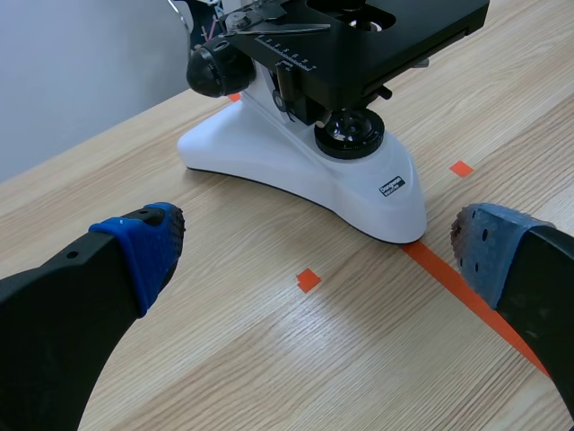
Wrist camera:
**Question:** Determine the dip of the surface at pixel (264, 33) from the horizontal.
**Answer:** 7°

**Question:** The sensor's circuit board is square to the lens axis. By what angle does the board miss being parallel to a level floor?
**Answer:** 38°

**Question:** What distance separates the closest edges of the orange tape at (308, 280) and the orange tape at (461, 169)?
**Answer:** 20 cm

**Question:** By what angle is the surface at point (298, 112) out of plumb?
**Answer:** 3°

